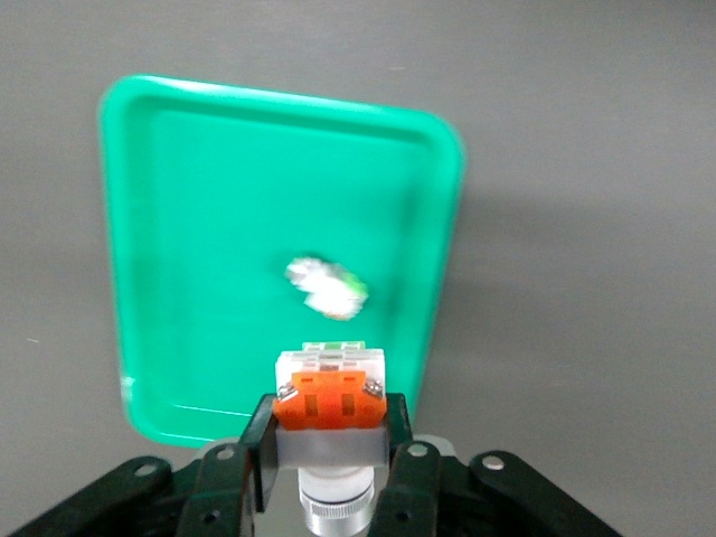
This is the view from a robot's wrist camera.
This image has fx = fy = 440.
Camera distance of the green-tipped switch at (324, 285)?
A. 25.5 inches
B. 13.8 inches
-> B
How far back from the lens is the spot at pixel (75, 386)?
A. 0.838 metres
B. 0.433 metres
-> B
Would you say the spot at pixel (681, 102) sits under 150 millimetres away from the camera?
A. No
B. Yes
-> A
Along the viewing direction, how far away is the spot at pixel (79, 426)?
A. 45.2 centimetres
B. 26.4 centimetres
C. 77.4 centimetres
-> A
